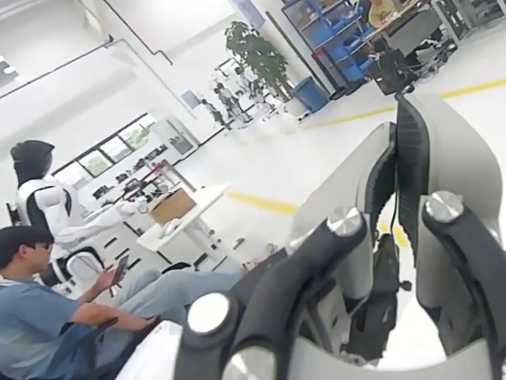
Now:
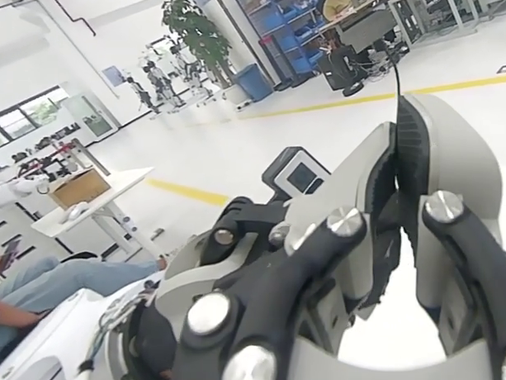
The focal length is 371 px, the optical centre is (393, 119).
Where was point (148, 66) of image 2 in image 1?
[218, 87]
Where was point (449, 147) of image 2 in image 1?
moved
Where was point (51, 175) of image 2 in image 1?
[148, 196]
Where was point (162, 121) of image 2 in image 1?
[234, 137]
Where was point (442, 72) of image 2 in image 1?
[493, 66]
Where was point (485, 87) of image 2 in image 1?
out of view
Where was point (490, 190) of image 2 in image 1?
on the gripper
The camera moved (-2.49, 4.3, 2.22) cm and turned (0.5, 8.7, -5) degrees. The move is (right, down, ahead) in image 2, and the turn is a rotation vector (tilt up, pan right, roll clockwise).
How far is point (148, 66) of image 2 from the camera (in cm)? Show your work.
In image 1: (218, 87)
Lens distortion: small
Corrected for the turn = (218, 87) rotated by (-0.5, -8.7, 5) degrees = (147, 68)
Shift in y = 68 - 66 = 2 px, too small to triangulate
Depth by eye: about 612.3 cm
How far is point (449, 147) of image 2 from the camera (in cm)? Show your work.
In image 1: it moved, so can't triangulate
Depth by eye: about 9.9 cm
